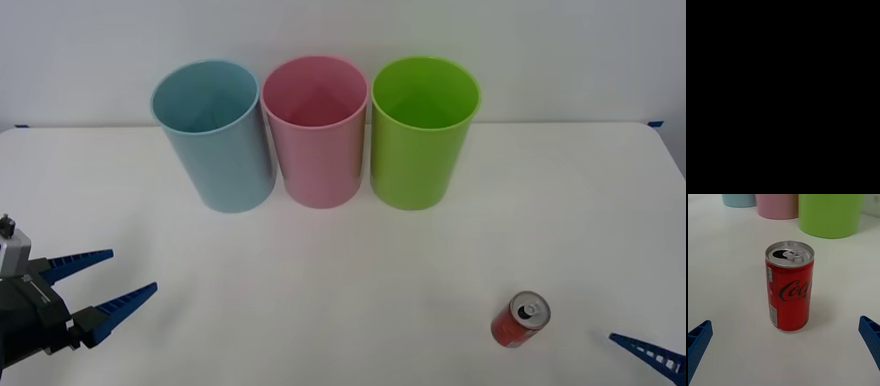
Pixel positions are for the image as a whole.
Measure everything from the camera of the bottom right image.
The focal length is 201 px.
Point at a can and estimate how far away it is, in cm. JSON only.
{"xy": [789, 285], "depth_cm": 20.6}
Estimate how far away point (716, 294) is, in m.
0.31
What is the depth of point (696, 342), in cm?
11.4
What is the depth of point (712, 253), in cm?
40.9
